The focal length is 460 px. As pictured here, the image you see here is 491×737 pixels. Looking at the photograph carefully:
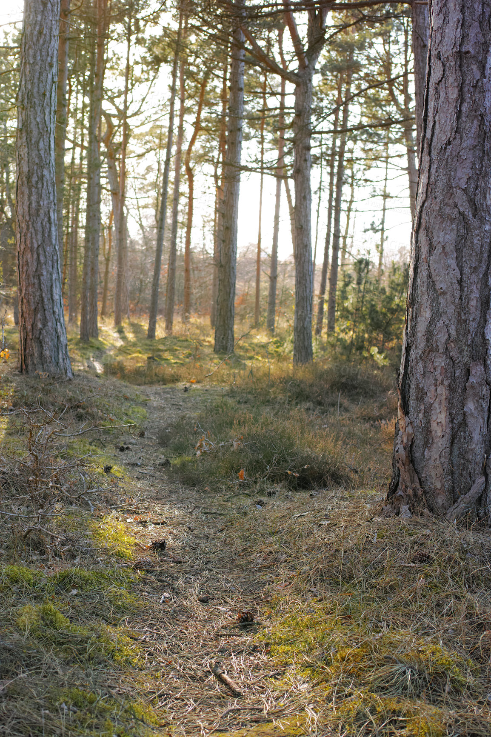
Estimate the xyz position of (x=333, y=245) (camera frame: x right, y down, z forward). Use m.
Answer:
(3.24, -4.53, 17.09)

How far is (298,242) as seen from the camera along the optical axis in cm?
1048

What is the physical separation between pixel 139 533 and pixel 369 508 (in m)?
1.68

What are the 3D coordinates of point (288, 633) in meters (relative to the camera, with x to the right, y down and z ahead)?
(0.22, 1.35, 2.36)

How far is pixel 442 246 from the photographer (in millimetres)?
2887

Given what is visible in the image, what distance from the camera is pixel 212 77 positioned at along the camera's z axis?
16125 mm

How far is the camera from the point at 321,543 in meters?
3.03

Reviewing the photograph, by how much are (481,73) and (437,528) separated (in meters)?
2.75

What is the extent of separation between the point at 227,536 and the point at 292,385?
4912 mm

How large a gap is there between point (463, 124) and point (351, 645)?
2975 millimetres

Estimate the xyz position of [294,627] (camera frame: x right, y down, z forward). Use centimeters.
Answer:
(25, 134, 239)

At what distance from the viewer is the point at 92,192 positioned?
13.7m

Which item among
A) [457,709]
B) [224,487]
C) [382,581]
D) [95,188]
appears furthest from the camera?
[95,188]

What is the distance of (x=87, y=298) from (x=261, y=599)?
41.3 feet

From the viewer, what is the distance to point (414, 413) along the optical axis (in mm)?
2990

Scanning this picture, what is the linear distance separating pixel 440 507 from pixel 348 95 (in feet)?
57.1

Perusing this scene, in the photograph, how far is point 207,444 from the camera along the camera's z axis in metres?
5.16

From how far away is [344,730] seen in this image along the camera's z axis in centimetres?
175

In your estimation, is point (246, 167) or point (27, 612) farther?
point (246, 167)

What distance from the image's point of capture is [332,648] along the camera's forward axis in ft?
7.11

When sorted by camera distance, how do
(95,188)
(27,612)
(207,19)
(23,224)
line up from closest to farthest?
(27,612) → (23,224) → (207,19) → (95,188)

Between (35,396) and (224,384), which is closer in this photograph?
(35,396)
